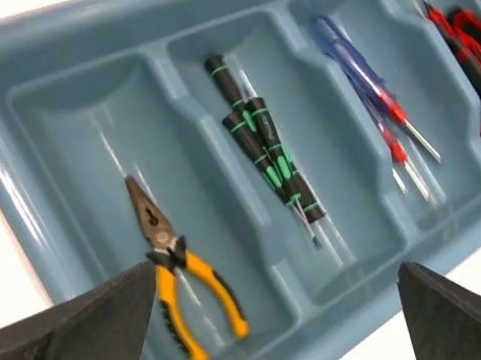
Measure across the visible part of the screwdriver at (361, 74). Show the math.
True size ~ 18.6 cm
Edges: (315, 21), (435, 159)
Size in the image = sqrt((435 - 315)**2 + (159 - 21)**2) = 183 px
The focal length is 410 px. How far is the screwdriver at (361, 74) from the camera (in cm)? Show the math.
Depth = focal length * true size / size in the image = 410 * 18.6 / 183 = 41.7 cm
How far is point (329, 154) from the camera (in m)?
0.373
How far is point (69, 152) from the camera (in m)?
0.323
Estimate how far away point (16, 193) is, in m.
0.235
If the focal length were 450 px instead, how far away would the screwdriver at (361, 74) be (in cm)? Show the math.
Depth = focal length * true size / size in the image = 450 * 18.6 / 183 = 45.7 cm
